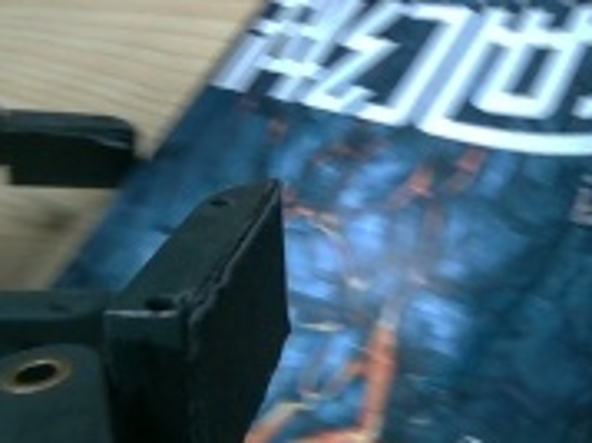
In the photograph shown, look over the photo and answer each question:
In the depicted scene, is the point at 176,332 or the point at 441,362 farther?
the point at 441,362

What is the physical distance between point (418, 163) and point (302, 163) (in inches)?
1.40

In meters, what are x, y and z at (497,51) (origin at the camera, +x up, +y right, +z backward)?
(0.041, 0.049, -0.167)

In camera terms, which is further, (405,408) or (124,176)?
(124,176)

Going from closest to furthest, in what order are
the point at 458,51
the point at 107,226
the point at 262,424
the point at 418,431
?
1. the point at 418,431
2. the point at 262,424
3. the point at 458,51
4. the point at 107,226

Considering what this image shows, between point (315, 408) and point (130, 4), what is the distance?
236mm

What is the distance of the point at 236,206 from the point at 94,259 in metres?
0.13

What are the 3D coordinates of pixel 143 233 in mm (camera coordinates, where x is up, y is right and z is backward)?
(-3, -41, -212)

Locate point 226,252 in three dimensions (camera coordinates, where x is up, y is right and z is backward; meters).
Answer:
(-0.003, -0.007, -0.083)

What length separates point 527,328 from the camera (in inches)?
4.90

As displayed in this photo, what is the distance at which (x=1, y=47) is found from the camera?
0.38m

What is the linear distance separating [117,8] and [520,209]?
0.802ft

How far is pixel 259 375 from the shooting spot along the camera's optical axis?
0.305ft

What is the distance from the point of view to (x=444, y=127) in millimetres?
164

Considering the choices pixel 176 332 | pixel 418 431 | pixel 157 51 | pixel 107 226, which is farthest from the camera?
pixel 157 51

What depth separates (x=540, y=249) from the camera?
0.432ft

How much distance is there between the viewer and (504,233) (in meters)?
0.14

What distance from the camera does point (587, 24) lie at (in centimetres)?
15.4

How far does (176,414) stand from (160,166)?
15.9cm

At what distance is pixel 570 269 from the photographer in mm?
126

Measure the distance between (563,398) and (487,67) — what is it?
0.277 feet

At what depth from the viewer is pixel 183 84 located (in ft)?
0.86
